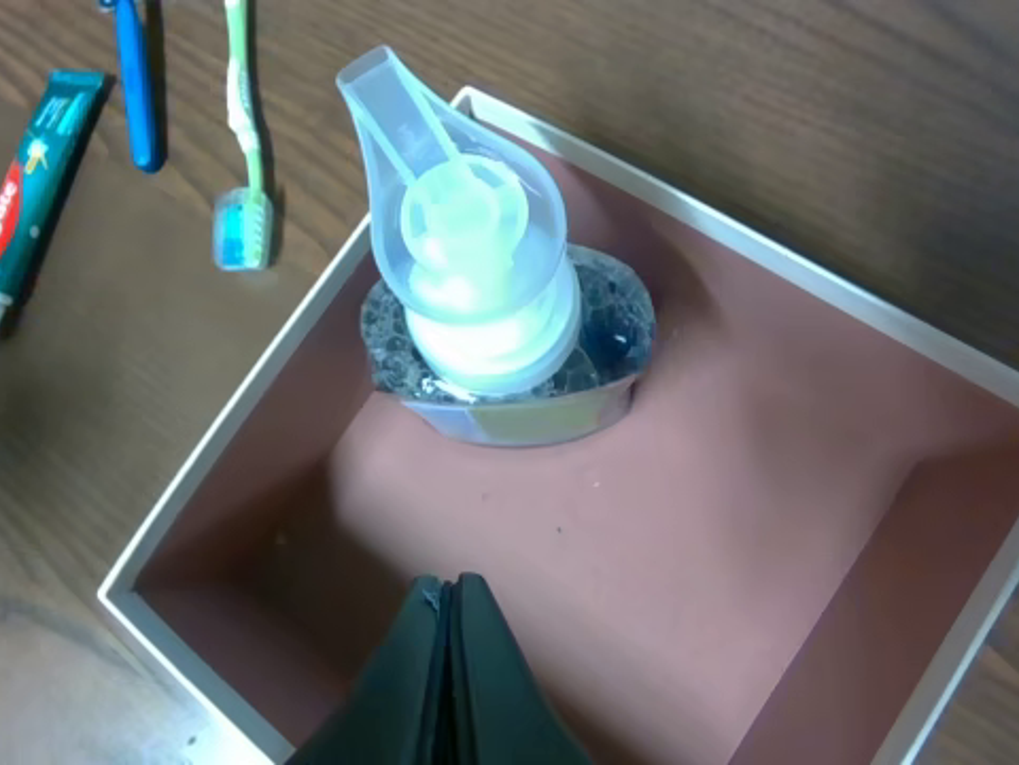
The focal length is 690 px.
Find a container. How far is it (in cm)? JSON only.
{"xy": [752, 555], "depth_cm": 25.0}
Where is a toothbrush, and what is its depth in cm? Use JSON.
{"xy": [243, 222], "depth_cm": 30.4}
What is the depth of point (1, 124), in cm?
36.2
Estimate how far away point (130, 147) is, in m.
0.330
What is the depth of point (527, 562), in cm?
26.5
